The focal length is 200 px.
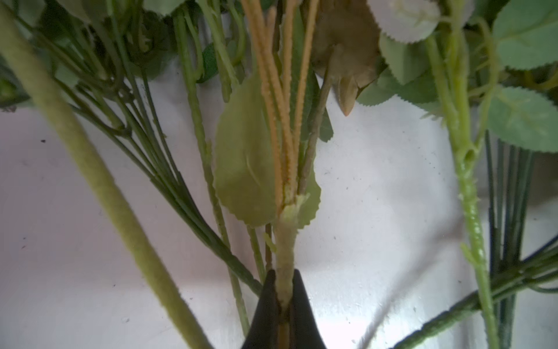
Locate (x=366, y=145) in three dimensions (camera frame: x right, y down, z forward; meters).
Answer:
(0.059, -0.017, 0.135)

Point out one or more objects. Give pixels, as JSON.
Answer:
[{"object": "pale green flower stem", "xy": [285, 241]}]

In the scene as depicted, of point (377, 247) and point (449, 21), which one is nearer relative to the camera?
point (449, 21)

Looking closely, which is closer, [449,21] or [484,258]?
[449,21]

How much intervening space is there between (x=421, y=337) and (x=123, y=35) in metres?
0.214

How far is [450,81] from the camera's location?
82 millimetres

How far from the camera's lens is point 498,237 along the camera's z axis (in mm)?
112

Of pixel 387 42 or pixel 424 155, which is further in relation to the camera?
pixel 424 155

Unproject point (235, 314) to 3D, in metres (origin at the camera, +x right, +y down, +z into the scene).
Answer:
(-0.029, 0.085, 0.124)

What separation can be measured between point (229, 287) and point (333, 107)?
132 millimetres

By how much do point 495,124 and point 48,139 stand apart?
0.829 ft

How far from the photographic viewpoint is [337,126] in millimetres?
136

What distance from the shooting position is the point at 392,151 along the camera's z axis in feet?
0.445

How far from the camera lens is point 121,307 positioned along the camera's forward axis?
0.398 ft

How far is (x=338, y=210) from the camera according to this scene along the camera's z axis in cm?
13.1

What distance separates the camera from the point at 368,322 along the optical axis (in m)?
0.125

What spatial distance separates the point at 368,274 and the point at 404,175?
0.066 meters

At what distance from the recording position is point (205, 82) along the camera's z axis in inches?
5.33
